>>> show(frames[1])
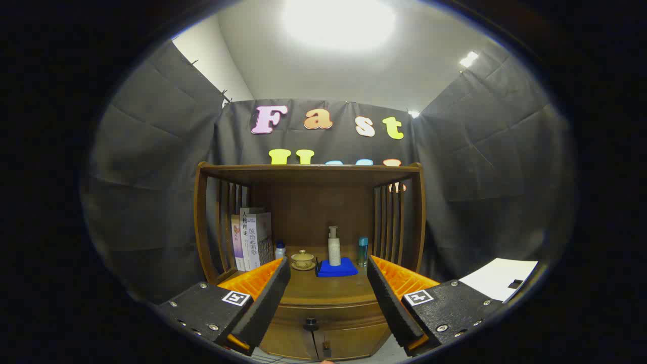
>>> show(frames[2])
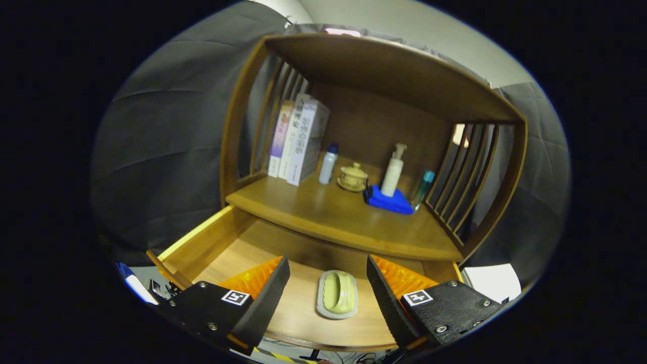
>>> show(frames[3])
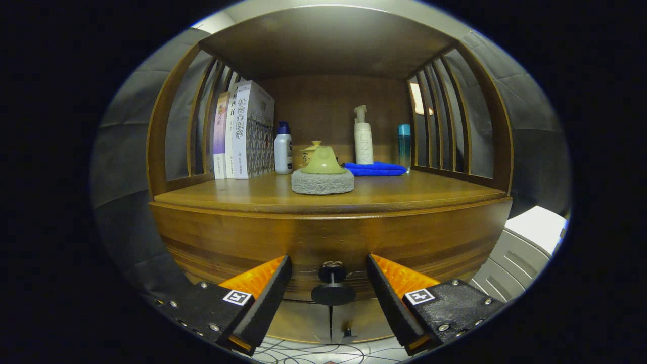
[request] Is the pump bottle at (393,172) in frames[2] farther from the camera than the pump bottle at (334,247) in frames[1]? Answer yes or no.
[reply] No.
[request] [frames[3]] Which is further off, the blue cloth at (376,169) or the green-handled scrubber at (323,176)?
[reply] The blue cloth.
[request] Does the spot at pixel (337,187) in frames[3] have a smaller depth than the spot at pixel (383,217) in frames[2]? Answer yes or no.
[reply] Yes.
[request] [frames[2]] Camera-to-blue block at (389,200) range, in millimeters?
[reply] 422 millimeters.
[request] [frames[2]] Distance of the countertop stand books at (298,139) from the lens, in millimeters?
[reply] 378 millimeters.
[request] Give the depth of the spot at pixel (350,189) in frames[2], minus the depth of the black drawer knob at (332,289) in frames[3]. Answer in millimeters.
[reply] 361 millimeters.
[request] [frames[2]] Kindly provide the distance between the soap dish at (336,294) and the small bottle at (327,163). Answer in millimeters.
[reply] 360 millimeters.
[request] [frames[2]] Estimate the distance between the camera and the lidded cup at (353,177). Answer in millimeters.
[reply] 450 millimeters.
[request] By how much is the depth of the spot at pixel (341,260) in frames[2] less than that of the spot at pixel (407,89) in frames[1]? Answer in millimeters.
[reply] 1760 millimeters.
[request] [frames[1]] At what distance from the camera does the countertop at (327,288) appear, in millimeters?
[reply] 405 millimeters.
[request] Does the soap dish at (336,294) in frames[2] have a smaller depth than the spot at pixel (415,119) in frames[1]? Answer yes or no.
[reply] Yes.
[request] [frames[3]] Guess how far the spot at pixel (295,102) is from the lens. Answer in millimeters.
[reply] 438 millimeters.
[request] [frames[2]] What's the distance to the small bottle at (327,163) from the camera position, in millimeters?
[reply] 447 millimeters.
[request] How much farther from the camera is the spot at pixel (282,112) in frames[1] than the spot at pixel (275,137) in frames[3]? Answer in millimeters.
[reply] 859 millimeters.
